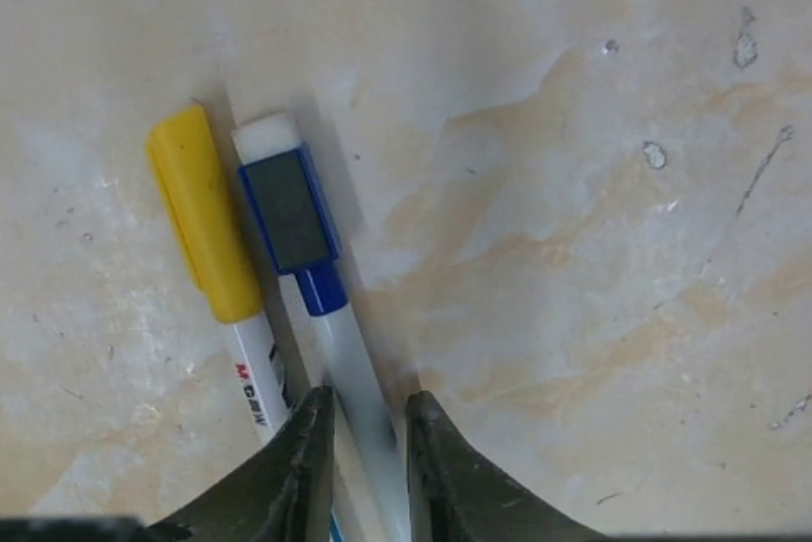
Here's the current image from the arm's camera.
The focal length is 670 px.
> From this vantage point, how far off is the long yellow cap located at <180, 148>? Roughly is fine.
12 centimeters
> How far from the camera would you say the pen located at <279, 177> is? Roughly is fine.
12 centimeters
